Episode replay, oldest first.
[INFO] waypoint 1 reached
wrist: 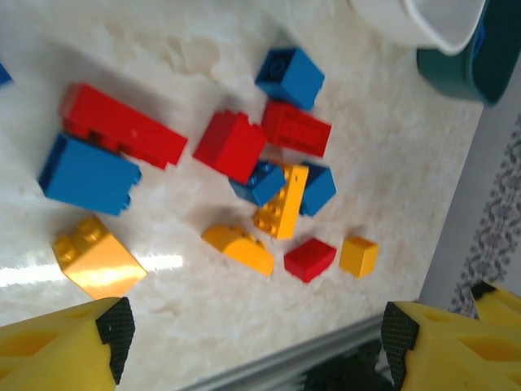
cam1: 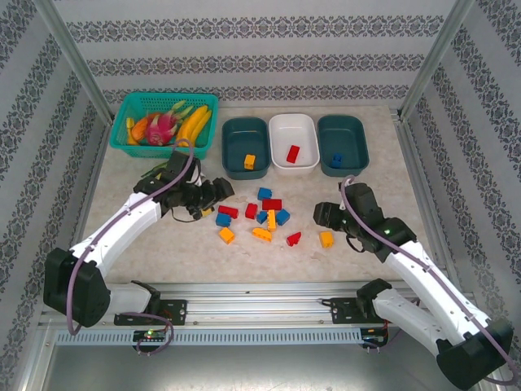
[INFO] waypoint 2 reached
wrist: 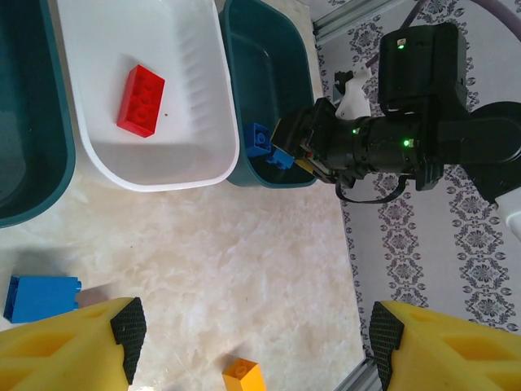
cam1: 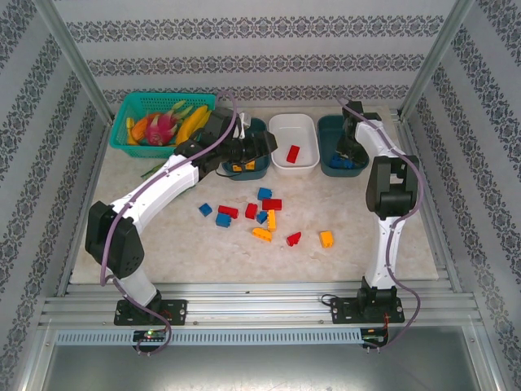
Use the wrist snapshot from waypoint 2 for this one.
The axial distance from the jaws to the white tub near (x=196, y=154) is 11.4 inches.
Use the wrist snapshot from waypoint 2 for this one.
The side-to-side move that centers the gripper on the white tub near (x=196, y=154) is 2.9 inches left.
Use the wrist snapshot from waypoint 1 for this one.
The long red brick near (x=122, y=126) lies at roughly 6.6 inches from the camera.
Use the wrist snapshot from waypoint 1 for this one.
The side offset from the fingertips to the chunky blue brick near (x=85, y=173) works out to 3.5 inches left.
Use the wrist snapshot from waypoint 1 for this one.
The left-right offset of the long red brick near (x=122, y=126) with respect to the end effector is 2.8 inches left.
